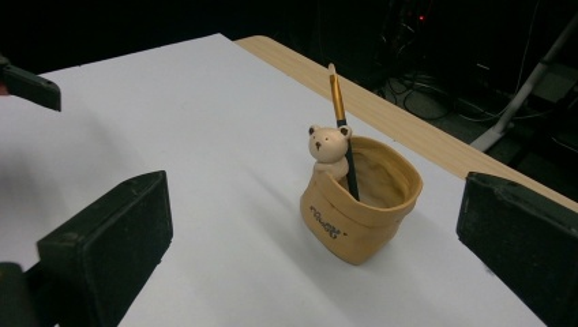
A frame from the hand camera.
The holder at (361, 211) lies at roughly 19.5cm from the camera.
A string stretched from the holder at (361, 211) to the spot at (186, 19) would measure 110.9cm.
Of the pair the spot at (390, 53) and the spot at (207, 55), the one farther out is the spot at (390, 53).
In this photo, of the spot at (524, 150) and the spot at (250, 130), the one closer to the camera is the spot at (250, 130).
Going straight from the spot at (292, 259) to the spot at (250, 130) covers 17.7cm.
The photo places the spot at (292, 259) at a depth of 24.4cm.
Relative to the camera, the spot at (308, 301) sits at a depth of 22.0cm.
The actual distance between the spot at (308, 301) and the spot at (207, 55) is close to 42.9cm.
